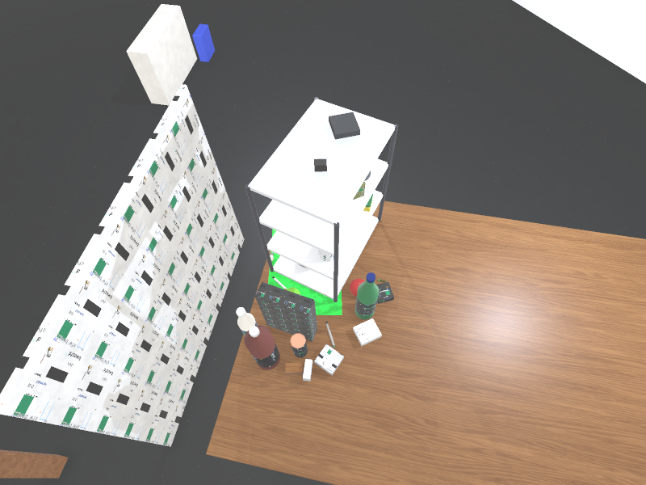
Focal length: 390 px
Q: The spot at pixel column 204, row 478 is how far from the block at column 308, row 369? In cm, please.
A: 88
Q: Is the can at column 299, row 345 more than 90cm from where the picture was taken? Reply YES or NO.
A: YES
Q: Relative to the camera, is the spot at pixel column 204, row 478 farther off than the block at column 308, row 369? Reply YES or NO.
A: YES
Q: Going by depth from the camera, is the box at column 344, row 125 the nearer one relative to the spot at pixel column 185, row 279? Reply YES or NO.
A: YES
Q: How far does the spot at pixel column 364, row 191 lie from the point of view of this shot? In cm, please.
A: 137
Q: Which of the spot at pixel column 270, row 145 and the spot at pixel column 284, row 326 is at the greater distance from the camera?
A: spot at pixel column 270, row 145
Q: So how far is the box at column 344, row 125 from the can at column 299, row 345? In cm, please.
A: 74
